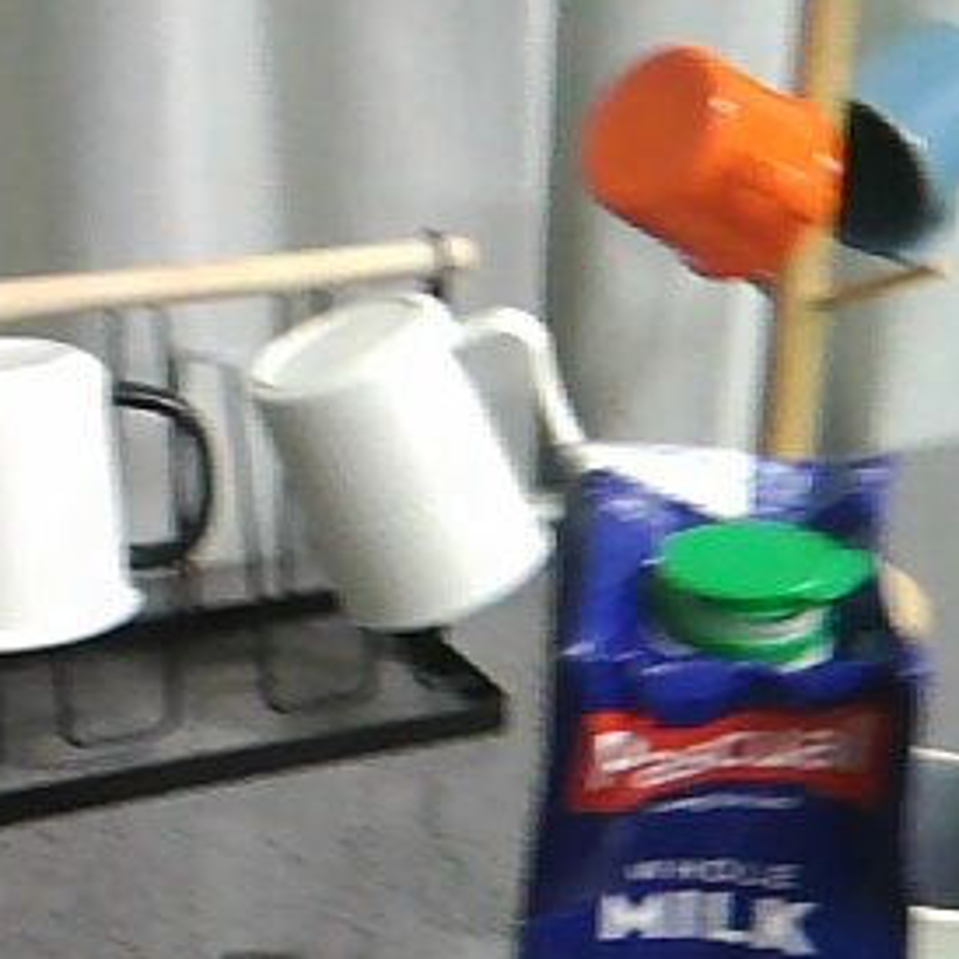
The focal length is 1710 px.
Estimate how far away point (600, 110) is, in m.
0.68
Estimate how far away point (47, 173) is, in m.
0.77
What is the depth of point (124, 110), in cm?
75.1
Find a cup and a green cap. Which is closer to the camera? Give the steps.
Cup: pixel (1, 551), depth ≈ 55.2 cm
Green cap: pixel (747, 586), depth ≈ 29.3 cm
Compare the depths: 29.3 < 55.2
Answer: green cap
